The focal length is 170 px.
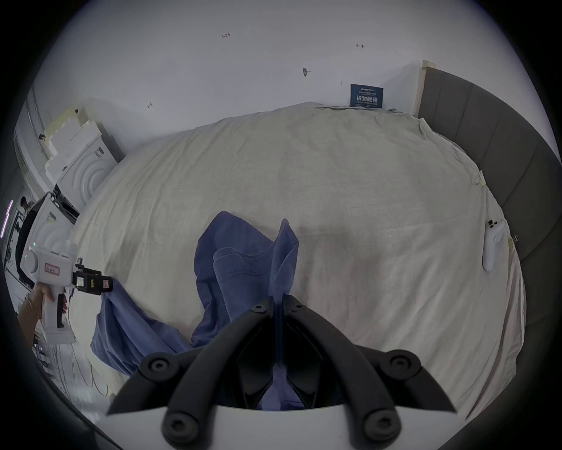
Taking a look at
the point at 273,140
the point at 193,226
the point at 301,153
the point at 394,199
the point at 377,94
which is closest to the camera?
the point at 394,199

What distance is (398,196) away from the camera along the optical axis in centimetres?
26.6

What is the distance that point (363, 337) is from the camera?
0.535 feet

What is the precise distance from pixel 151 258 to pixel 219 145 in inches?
16.55

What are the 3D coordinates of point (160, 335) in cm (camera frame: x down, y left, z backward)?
(17.4, 19.1, -17.9)

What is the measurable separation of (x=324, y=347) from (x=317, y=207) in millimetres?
246

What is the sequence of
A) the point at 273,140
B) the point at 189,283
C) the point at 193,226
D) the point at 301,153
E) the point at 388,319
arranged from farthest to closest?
the point at 273,140, the point at 301,153, the point at 193,226, the point at 189,283, the point at 388,319

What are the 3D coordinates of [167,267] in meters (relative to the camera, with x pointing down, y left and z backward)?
(0.078, 0.213, -0.260)

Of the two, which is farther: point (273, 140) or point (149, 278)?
point (273, 140)

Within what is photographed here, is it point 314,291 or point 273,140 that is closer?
point 314,291

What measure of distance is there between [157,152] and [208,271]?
81.1 centimetres

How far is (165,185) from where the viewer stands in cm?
41.6

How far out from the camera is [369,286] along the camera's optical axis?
197 mm

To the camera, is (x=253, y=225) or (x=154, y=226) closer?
(x=253, y=225)

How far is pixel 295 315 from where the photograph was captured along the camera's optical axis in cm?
7.7

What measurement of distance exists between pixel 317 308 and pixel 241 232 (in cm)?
15.9

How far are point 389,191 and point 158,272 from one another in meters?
0.474

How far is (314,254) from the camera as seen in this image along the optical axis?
0.237 m

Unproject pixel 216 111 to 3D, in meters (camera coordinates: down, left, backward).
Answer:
(-0.650, 0.367, -0.758)

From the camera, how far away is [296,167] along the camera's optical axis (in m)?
0.355

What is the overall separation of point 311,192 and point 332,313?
0.208 metres

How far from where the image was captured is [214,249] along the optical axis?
25.5 cm

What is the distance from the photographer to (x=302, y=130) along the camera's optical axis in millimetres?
474
